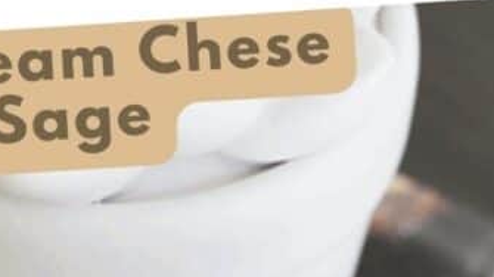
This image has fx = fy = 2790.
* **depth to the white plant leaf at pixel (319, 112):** 438 mm
